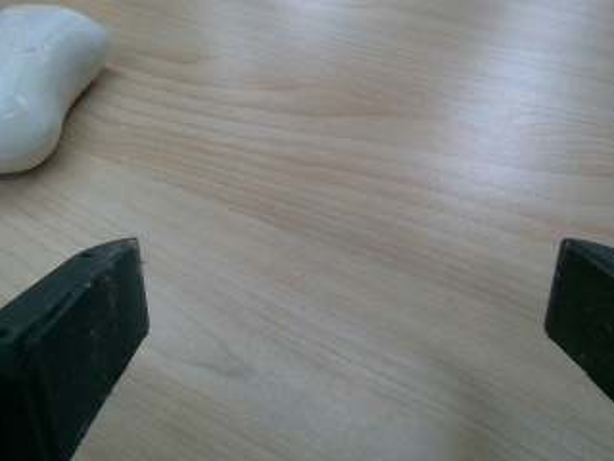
How far do you reckon the soap at (0, 87) is from the surface at (323, 85)?

Approximately 5.0 inches.

Who's closer to the camera, the soap at (0, 87) or the surface at (455, 54)?

Pretty sure it's the soap at (0, 87).

Please estimate how far the surface at (204, 429) lies from the surface at (304, 404).

Around 1.0 inches.

Pick the farther one: the surface at (114, 158) or the surface at (478, 248).

The surface at (114, 158) is further.

Work out how far the surface at (304, 404) is from the camera's viewpoint.

It's roughly 4.2 inches from the lens.

